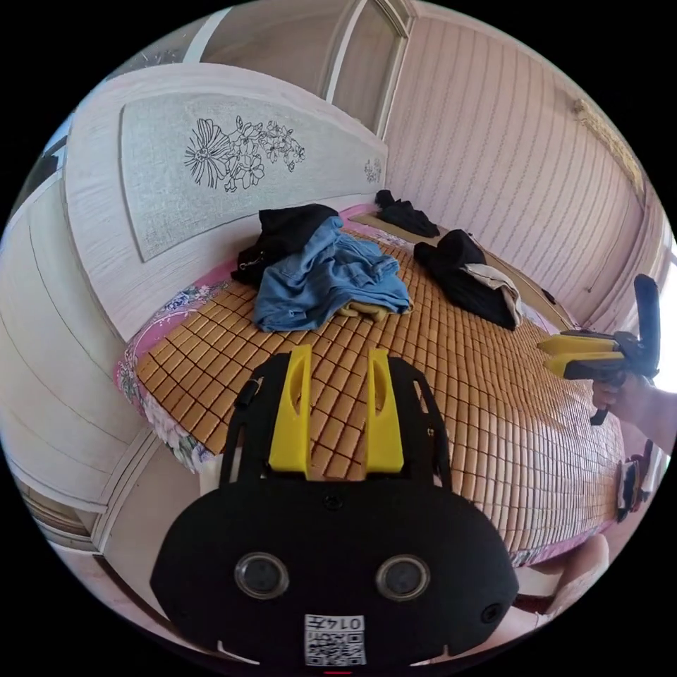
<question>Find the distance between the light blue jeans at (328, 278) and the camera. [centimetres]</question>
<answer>32.7 cm</answer>
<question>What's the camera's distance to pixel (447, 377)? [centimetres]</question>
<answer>34.7 cm</answer>
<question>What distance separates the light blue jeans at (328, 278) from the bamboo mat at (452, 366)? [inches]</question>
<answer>11.6 in</answer>
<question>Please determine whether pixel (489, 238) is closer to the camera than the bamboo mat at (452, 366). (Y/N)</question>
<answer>N</answer>
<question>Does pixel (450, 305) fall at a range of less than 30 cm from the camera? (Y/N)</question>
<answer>N</answer>
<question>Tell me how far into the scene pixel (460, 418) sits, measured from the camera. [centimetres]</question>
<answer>29.1 cm</answer>
